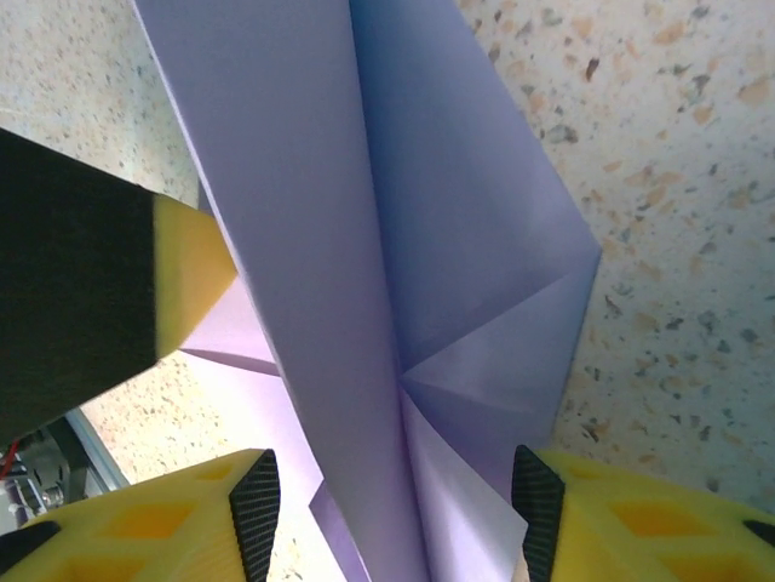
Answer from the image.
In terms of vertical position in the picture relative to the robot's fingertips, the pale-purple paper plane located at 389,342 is further up.
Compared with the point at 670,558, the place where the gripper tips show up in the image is higher.
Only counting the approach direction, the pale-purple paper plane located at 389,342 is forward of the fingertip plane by 0.03 m.
